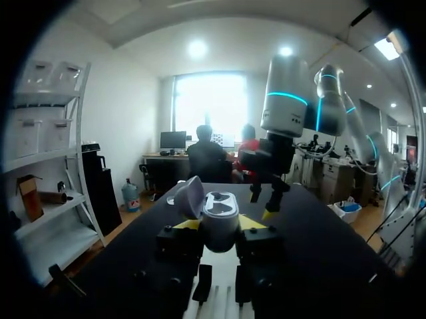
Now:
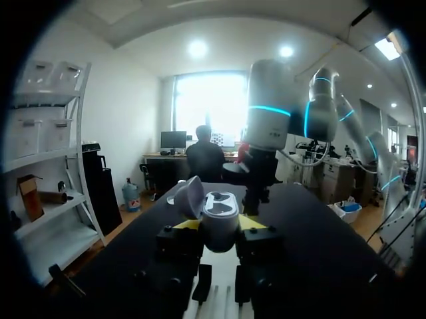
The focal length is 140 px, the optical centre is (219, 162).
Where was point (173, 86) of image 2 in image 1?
[172, 86]
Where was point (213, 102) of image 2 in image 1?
[212, 102]
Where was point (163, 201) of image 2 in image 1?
[163, 201]
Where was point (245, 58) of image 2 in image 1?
[245, 58]
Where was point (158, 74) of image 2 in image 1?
[157, 75]
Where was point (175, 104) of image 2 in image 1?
[175, 104]
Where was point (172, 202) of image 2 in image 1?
[171, 202]
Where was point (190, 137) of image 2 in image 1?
[190, 137]
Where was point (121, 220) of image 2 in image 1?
[121, 221]
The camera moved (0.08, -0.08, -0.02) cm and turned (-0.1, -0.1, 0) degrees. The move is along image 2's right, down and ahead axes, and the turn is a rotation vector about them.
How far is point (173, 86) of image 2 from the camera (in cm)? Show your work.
Match in image 1: (172, 86)
Lens distortion: too large to triangulate
Estimated depth ≈ 273.0 cm
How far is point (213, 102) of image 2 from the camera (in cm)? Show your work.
Match in image 1: (212, 102)
Lens distortion: too large to triangulate
Estimated depth ≈ 274.7 cm
